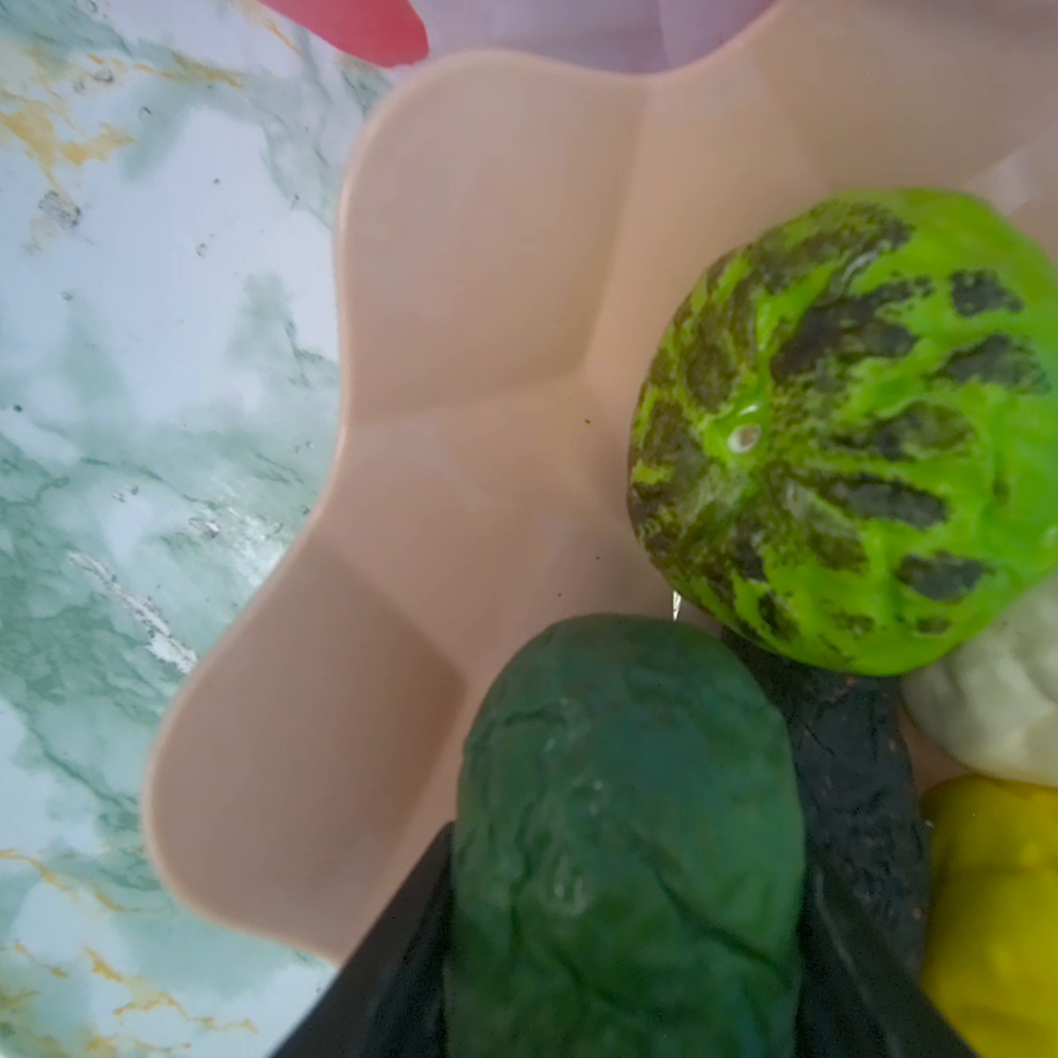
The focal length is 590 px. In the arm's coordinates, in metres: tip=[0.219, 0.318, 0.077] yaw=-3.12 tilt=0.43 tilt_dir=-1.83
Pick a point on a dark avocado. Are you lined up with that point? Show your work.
Dark avocado: at (626, 843)
Going straight down, the gripper lands at: (602, 855)
Gap right in the picture ≈ -0.001 m
Gap up in the picture ≈ 0.019 m
Picture right, in the arm's axes = (cos(yaw), sin(yaw)) = (cos(-3.12), sin(-3.12)) = (-1.000, -0.022)
Picture up, in the arm's axes = (-sin(yaw), cos(yaw)) = (0.022, -1.000)
Move = gap right × picture right + gap up × picture up = -0.001 × (-1.000, -0.022) + 0.019 × (0.022, -1.000) = (0.001, -0.019) m
Goal = tip + move = (0.219, 0.318) + (0.001, -0.019) = (0.220, 0.299) m
Length of the move = √(0.001² + (-0.019)²) = 0.019 m
Lined up (within 0.02 m)? 0.019 < 0.02, so yes
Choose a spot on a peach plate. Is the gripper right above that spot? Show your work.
Peach plate: at (499, 274)
Going straight down, the gripper lands at: (602, 855)
Gap right in the picture ≈ -0.016 m
Gap up in the picture ≈ 0.088 m
Picture right, in the arm's axes = (cos(yaw), sin(yaw)) = (cos(-3.12), sin(-3.12)) = (-1.000, -0.022)
Picture up, in the arm's axes = (-sin(yaw), cos(yaw)) = (0.022, -1.000)
Move = gap right × picture right + gap up × picture up = -0.016 × (-1.000, -0.022) + 0.088 × (0.022, -1.000) = (0.018, -0.088) m
Goal = tip + move = (0.219, 0.318) + (0.018, -0.088) = (0.237, 0.230) m
Length of the move = √(0.018² + (-0.088)²) = 0.090 m
Lined up (within 0.02 m)? 0.090 ≥ 0.02, so no
